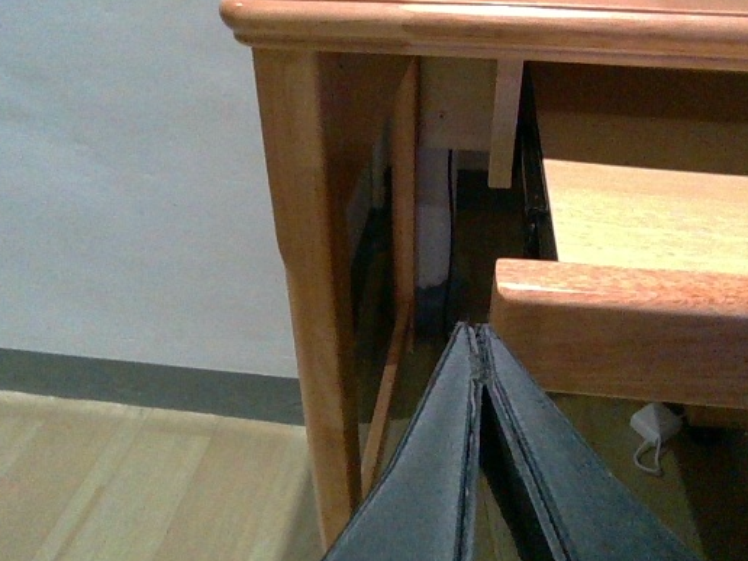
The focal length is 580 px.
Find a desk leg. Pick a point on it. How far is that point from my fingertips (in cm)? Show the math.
Where the fingertips would meet: at (469, 346), depth ≈ 10.2 cm
Desk leg: at (294, 86), depth ≈ 32.2 cm
Ahead = object depth − fingertip depth = 32.2 − 10.2 = 22.0 cm
Right of the fingertips ≈ -7.8 cm
Down from the fingertips ≈ -9.8 cm
Distance = √(ahead² + right² + down²) = √(22.0² + (-7.8)² + (-9.8)²) = 25.3 cm
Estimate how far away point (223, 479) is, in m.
0.878
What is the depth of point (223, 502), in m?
0.847
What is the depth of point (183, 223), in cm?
74.8
